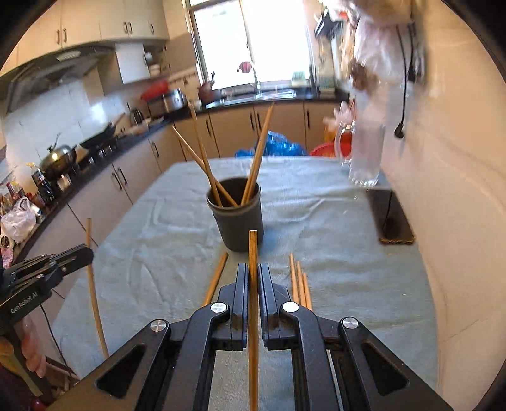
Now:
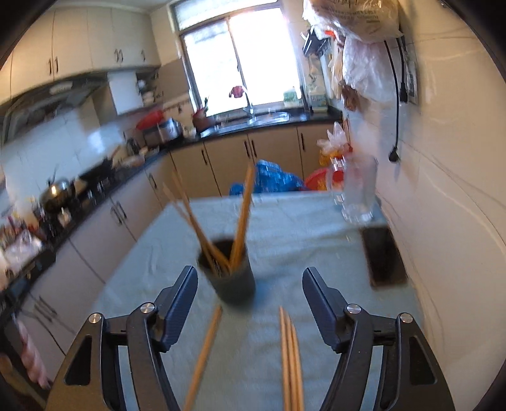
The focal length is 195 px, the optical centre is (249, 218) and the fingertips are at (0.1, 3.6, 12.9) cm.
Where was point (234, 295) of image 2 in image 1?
[241, 238]
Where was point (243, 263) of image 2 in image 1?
[254, 199]
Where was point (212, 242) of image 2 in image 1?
[223, 182]
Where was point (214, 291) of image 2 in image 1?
[220, 238]
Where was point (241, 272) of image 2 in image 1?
[251, 207]
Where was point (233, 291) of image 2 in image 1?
[243, 232]
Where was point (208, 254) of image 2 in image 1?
[218, 195]
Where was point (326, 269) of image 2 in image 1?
[335, 222]
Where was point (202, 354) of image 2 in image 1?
[204, 303]
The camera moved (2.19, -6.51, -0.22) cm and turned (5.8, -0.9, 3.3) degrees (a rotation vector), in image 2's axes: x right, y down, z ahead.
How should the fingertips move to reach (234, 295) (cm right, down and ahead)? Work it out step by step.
In image 1: (241, 238)
Lens distortion: too large to triangulate
Depth by eye ≈ 30.3 cm
Right of the camera ≈ -2.6 cm
Down from the camera ≈ 12.8 cm
From the fingertips = (right, down, depth) − fingertips = (-2.6, 12.8, 30.3) − (0.1, 3.6, 12.9) = (-2.7, 9.2, 17.4) cm
Between the fingers? no
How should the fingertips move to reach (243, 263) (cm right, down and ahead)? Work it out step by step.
In image 1: (254, 199)
Lens distortion: small
Corrected for the turn = (254, 199) rotated by (-5.8, 0.9, -3.3) degrees = (257, 218)
Parallax in y = 218 − 263 = -45 px
Pixels from centre = 218 − 218 = 0 px
Depth = (focal length × move down − pixels from centre × move ahead) / parallax = (195 × (-6.51) − 0 × (-0.22)) / (-45) = (-1269.45 − 0) / (-45) = -1269.45 / (-45) = 28.2 cm
Right of the camera = (x − centre x) × depth / focal length = (243 − 249) × 28.2 / 195 = -0.9 cm
Down from the camera = (y − centre y) × depth / focal length = (263 − 218) × 28.2 / 195 = 6.5 cm
From the fingertips = (right, down, depth) − fingertips = (-0.9, 6.5, 28.2) − (0.1, 3.6, 12.9) = (-1.0, 2.9, 15.3) cm
Between the fingers? no
